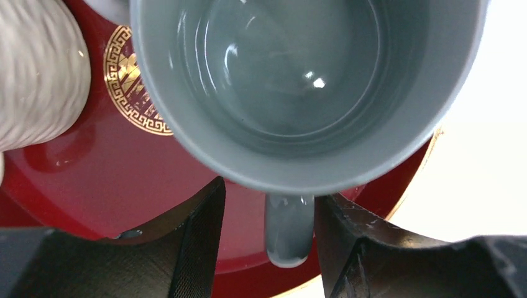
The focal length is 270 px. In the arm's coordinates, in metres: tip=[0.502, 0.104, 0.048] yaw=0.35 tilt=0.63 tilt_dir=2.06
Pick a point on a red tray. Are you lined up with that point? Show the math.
Red tray: pixel (94, 179)
Going straight down, the gripper lands at: (268, 183)
Error right in the image ≈ -0.118 m
Error up in the image ≈ -0.008 m
Image right, in the arm's axes = (cos(yaw), sin(yaw)) = (cos(0.35), sin(0.35)) = (0.939, 0.343)
Image up, in the arm's axes = (-sin(yaw), cos(yaw)) = (-0.343, 0.939)
Move = error right × image right + error up × image up = -0.118 × (0.939, 0.343) + (-0.008) × (-0.343, 0.939) = (-0.108, -0.048) m
Goal = tip + move = (0.502, 0.104) + (-0.108, -0.048) = (0.394, 0.056) m
Length of the move = √((-0.108)² + (-0.048)²) = 0.118 m
Lined up (within 0.02 m)? 0.118 ≥ 0.02, so no
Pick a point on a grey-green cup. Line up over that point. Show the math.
Grey-green cup: pixel (298, 94)
Going straight down, the gripper lands at: (268, 183)
Error right in the image ≈ 0.015 m
Error up in the image ≈ 0.051 m
Image right, in the arm's axes = (cos(yaw), sin(yaw)) = (cos(0.35), sin(0.35)) = (0.939, 0.343)
Image up, in the arm's axes = (-sin(yaw), cos(yaw)) = (-0.343, 0.939)
Move = error right × image right + error up × image up = 0.015 × (0.939, 0.343) + 0.051 × (-0.343, 0.939) = (-0.003, 0.053) m
Goal = tip + move = (0.502, 0.104) + (-0.003, 0.053) = (0.499, 0.157) m
Length of the move = √((-0.003)² + 0.053²) = 0.053 m
Lined up to begin with (within 0.02 m)? 0.053 ≥ 0.02, so no
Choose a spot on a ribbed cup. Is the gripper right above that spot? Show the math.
Ribbed cup: pixel (30, 74)
Going straight down, the gripper lands at: (268, 183)
Error right in the image ≈ -0.103 m
Error up in the image ≈ 0.058 m
Image right, in the arm's axes = (cos(yaw), sin(yaw)) = (cos(0.35), sin(0.35)) = (0.939, 0.343)
Image up, in the arm's axes = (-sin(yaw), cos(yaw)) = (-0.343, 0.939)
Move = error right × image right + error up × image up = -0.103 × (0.939, 0.343) + 0.058 × (-0.343, 0.939) = (-0.117, 0.019) m
Goal = tip + move = (0.502, 0.104) + (-0.117, 0.019) = (0.385, 0.123) m
Length of the move = √((-0.117)² + 0.019²) = 0.119 m
Lined up (within 0.02 m)? 0.119 ≥ 0.02, so no
